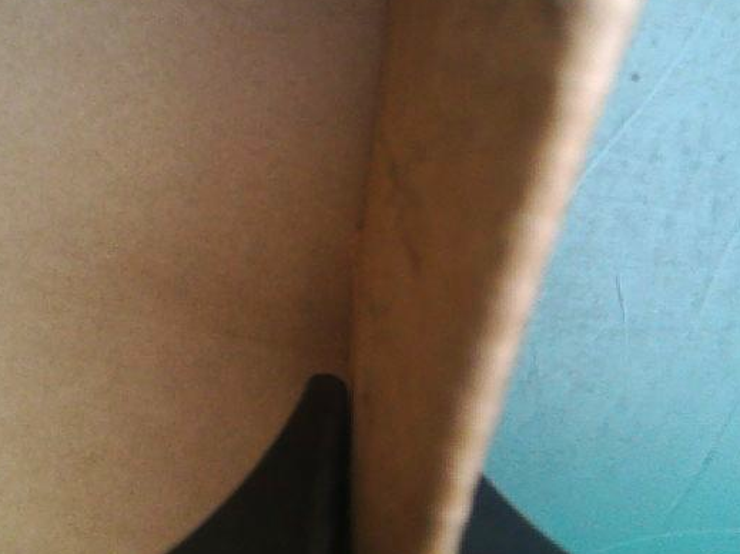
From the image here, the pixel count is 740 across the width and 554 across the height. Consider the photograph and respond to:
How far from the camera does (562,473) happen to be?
0.192 meters

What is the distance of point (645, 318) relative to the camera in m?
0.182

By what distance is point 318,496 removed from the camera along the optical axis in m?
0.083

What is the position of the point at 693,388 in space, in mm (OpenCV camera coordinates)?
(84, 29, 189)

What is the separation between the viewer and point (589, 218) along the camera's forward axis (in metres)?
0.174

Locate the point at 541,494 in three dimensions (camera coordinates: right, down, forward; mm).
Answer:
(46, 59, 195)

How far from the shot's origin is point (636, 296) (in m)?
0.181

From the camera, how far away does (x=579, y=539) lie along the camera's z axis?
0.198m

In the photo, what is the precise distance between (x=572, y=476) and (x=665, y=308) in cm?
5.1

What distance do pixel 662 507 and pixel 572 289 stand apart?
0.068 meters

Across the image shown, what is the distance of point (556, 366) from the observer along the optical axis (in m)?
0.184

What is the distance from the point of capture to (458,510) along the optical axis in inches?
3.17

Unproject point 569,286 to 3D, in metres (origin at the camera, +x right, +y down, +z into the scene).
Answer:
(0.050, 0.002, 0.178)

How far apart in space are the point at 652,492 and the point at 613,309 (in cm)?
5.4

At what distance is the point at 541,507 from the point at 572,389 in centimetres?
3.5

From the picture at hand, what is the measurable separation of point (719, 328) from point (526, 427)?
0.182 ft

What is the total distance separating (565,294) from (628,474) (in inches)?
2.15

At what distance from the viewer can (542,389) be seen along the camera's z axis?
18.5cm
